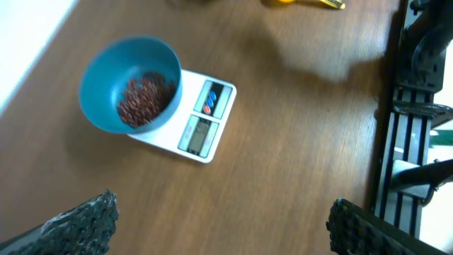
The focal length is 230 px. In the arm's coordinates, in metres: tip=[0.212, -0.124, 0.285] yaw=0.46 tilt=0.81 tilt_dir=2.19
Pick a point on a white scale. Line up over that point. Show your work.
White scale: pixel (187, 135)
Going straight down, the gripper lands at: (254, 210)
Offset right in the picture ≈ -0.111 m
Offset up in the picture ≈ 0.122 m
Picture right, in the arm's axes = (cos(yaw), sin(yaw)) = (cos(0.46), sin(0.46)) = (0.896, 0.444)
Picture up, in the arm's axes = (-sin(yaw), cos(yaw)) = (-0.444, 0.896)
Move = offset right · picture right + offset up · picture up = -0.111 · (0.896, 0.444) + 0.122 · (-0.444, 0.896) = (-0.154, 0.060) m
Goal = tip + move = (0.212, -0.124) + (-0.154, 0.060) = (0.058, -0.064) m
Length of the move = √((-0.154)² + 0.060²) = 0.165 m
Already lined up (within 0.02 m)? 0.165 ≥ 0.02, so no
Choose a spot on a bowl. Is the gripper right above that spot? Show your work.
Bowl: pixel (139, 55)
Going straight down, the gripper lands at: (254, 210)
Offset right in the picture ≈ -0.196 m
Offset up in the picture ≈ 0.258 m
Picture right, in the arm's axes = (cos(yaw), sin(yaw)) = (cos(0.46), sin(0.46)) = (0.896, 0.444)
Picture up, in the arm's axes = (-sin(yaw), cos(yaw)) = (-0.444, 0.896)
Move = offset right · picture right + offset up · picture up = -0.196 · (0.896, 0.444) + 0.258 · (-0.444, 0.896) = (-0.290, 0.144) m
Goal = tip + move = (0.212, -0.124) + (-0.290, 0.144) = (-0.078, 0.020) m
Length of the move = √((-0.290)² + 0.144²) = 0.324 m
Lined up (within 0.02 m)? 0.324 ≥ 0.02, so no
